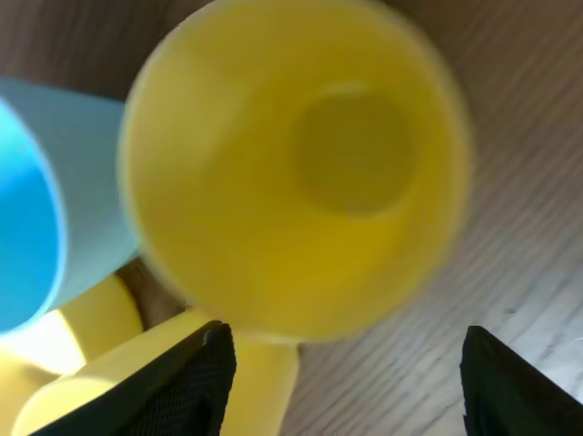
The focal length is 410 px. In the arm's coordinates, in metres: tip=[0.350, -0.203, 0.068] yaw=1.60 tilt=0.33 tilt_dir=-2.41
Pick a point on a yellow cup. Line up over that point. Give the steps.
Yellow cup: at (266, 373)
Where the gripper would land: (383, 259)
Gap right in the image ~ -0.038 m
Gap up in the image ~ -0.037 m
Image right, in the arm's axes = (cos(yaw), sin(yaw)) = (cos(1.60), sin(1.60)) = (-0.029, 1.000)
Image up, in the arm's axes = (-sin(yaw), cos(yaw)) = (-1.000, -0.029)
Move = gap right * image right + gap up * image up = -0.038 * (-0.029, 1.000) + (-0.037) * (-1.000, -0.029) = (0.038, -0.037) m
Goal = tip + move = (0.350, -0.203) + (0.038, -0.037) = (0.388, -0.240) m
Length of the move = sqrt(0.038**2 + (-0.037)**2) = 0.053 m
Lined up before moving (within 0.02 m)? 0.053 >= 0.02, so no
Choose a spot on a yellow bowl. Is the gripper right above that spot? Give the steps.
Yellow bowl: at (294, 149)
Where the gripper would land: (383, 259)
Gap right in the image ~ -0.036 m
Gap up in the image ~ 0.045 m
Image right, in the arm's axes = (cos(yaw), sin(yaw)) = (cos(1.60), sin(1.60)) = (-0.029, 1.000)
Image up, in the arm's axes = (-sin(yaw), cos(yaw)) = (-1.000, -0.029)
Move = gap right * image right + gap up * image up = -0.036 * (-0.029, 1.000) + 0.045 * (-1.000, -0.029) = (-0.044, -0.037) m
Goal = tip + move = (0.350, -0.203) + (-0.044, -0.037) = (0.306, -0.240) m
Length of the move = sqrt((-0.044)**2 + (-0.037)**2) = 0.057 m
Lined up (within 0.02 m)? 0.057 >= 0.02, so no
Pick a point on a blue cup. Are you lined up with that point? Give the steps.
Blue cup: at (38, 234)
Where the gripper would land: (383, 259)
Gap right in the image ~ -0.116 m
Gap up in the image ~ 0.016 m
Image right, in the arm's axes = (cos(yaw), sin(yaw)) = (cos(1.60), sin(1.60)) = (-0.029, 1.000)
Image up, in the arm's axes = (-sin(yaw), cos(yaw)) = (-1.000, -0.029)
Move = gap right * image right + gap up * image up = -0.116 * (-0.029, 1.000) + 0.016 * (-1.000, -0.029) = (-0.013, -0.116) m
Goal = tip + move = (0.350, -0.203) + (-0.013, -0.116) = (0.337, -0.319) m
Length of the move = sqrt((-0.013)**2 + (-0.116)**2) = 0.117 m
Lined up (within 0.02 m)? 0.117 >= 0.02, so no
